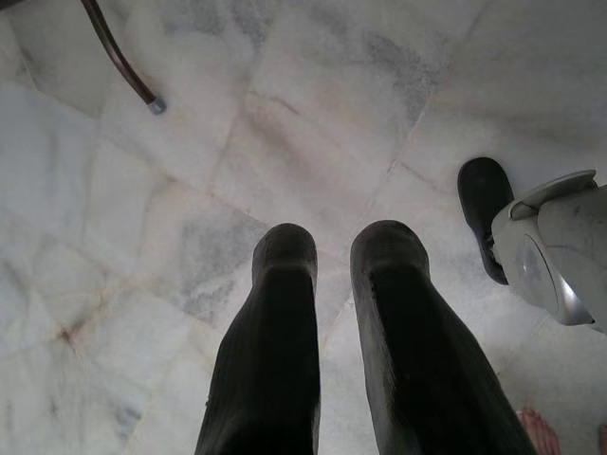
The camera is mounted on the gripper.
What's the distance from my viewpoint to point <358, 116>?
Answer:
23.9 inches.
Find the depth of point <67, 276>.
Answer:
33.5 inches.
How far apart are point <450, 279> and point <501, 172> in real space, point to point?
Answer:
6.9 inches.
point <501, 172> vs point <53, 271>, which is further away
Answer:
Point <53, 271>.
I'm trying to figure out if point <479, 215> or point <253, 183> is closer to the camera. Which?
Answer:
Point <479, 215>.
